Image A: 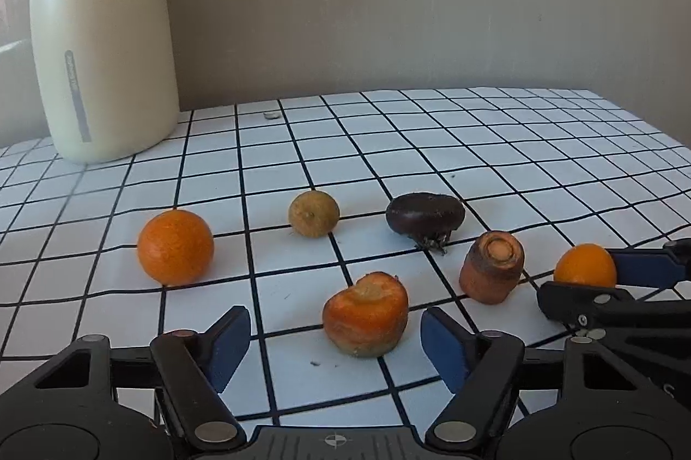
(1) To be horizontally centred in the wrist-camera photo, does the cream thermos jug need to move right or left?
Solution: right
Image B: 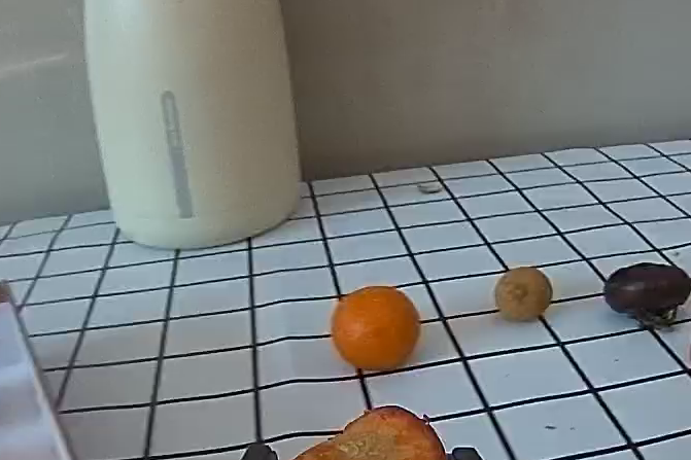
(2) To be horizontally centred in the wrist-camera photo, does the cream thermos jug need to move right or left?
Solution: right
